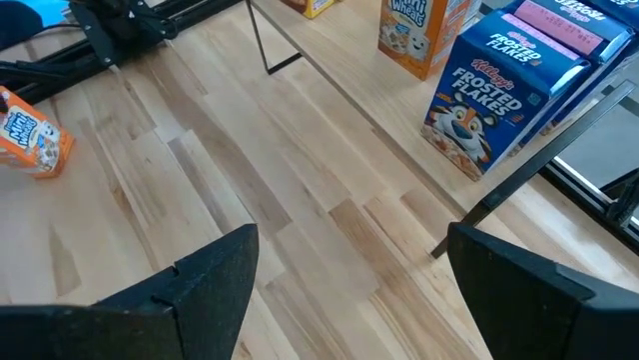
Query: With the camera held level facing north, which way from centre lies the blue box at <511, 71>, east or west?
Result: East
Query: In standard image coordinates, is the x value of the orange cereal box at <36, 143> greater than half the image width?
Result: No
